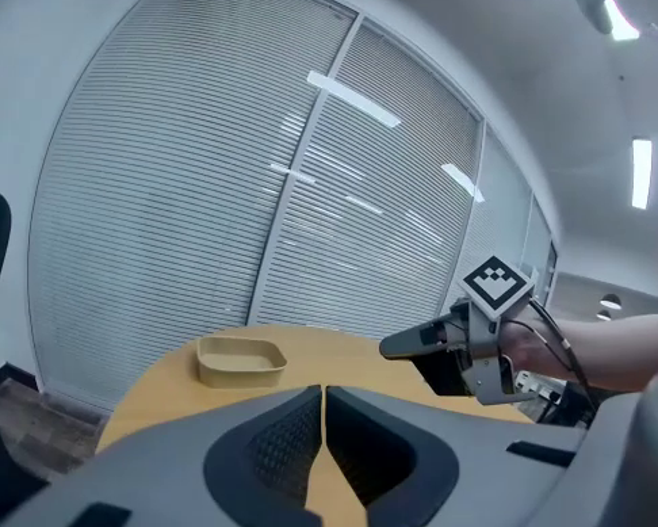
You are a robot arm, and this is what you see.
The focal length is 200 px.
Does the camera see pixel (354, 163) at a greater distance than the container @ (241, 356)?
yes
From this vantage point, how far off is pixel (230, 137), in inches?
28.9 inches
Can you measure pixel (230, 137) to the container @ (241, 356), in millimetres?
821 millimetres
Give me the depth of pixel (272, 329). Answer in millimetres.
671 millimetres
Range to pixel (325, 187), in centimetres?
90.9 centimetres
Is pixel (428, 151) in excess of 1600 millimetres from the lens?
no
